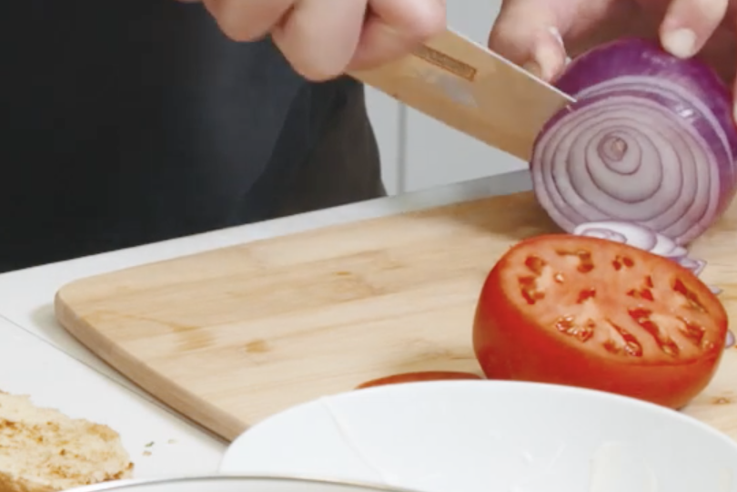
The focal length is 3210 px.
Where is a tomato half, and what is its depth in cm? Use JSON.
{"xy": [600, 320], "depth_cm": 118.3}
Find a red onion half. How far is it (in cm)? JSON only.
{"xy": [637, 143], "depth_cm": 134.9}
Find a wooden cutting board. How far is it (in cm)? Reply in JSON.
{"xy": [446, 259], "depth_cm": 131.9}
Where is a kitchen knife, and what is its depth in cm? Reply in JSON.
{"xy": [412, 76], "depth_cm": 135.2}
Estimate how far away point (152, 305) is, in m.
1.260
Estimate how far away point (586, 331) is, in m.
1.177
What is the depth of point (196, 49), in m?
1.494
